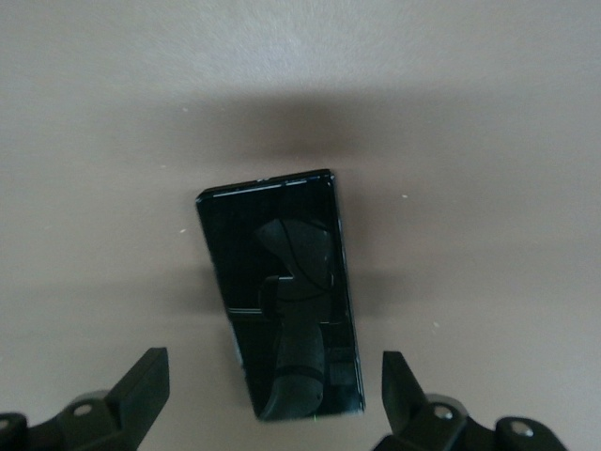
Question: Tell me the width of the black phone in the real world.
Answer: 68 mm

